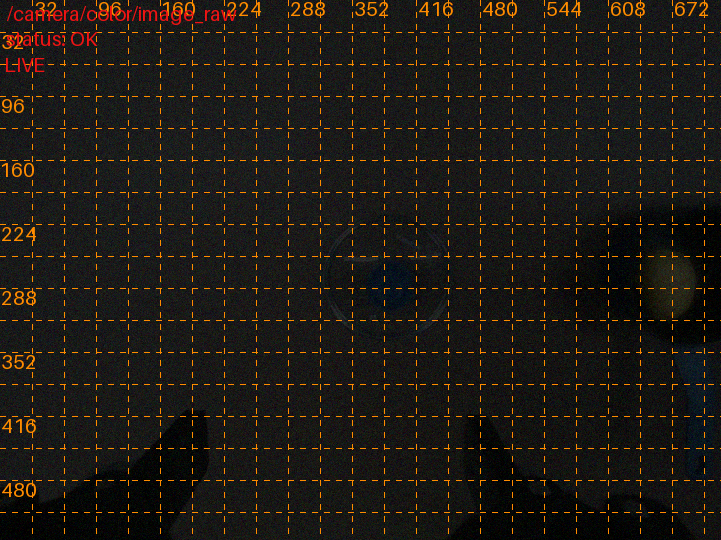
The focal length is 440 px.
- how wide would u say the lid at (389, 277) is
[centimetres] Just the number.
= 17.4
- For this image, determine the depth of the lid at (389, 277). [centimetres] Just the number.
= 52.3
